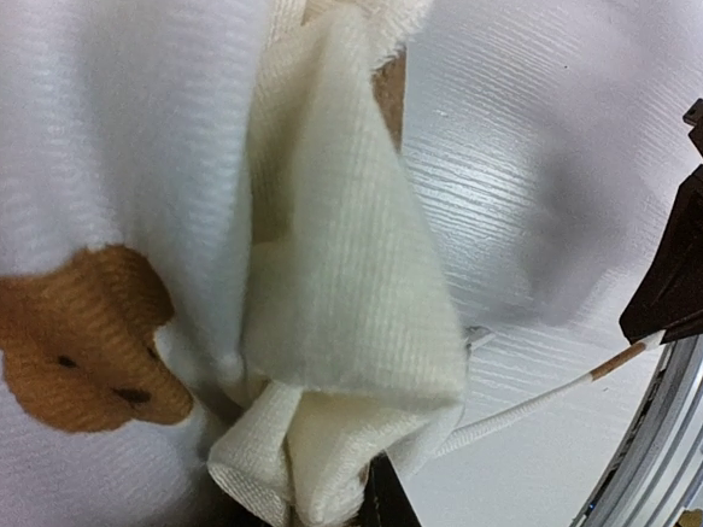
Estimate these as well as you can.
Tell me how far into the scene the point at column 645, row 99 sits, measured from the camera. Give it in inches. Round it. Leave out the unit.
7
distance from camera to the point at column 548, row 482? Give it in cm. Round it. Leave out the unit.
22
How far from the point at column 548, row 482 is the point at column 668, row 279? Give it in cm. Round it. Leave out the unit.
15
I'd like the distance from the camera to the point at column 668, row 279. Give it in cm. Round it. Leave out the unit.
15
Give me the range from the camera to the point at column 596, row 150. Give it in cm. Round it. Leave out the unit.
19
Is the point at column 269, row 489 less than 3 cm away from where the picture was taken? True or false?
False
